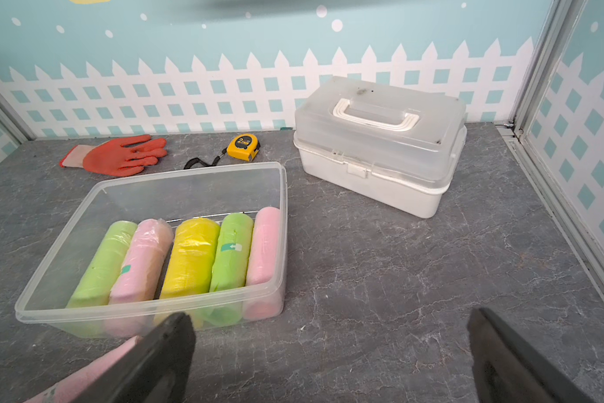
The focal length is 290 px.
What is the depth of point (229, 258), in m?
0.394
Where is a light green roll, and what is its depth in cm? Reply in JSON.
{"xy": [98, 278], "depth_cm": 38.8}
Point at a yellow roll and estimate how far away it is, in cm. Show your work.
Location: (186, 278)
Opposite edges: (171, 255), (212, 265)
Apparent span = sqrt((212 - 171)^2 + (265 - 255)^2) = 42 px
True span ≈ 5.7 cm
Depth = focal length * true span / apparent span = 290 * 5.7 / 42 = 39.4 cm
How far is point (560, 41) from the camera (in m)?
0.545
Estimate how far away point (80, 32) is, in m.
0.601
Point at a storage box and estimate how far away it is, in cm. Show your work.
Location: (379, 139)
Opposite edges: (357, 191), (395, 87)
Apparent span = sqrt((395 - 357)^2 + (191 - 87)^2) = 111 px
True span ≈ 18.1 cm
Depth = focal length * true span / apparent span = 290 * 18.1 / 111 = 47.3 cm
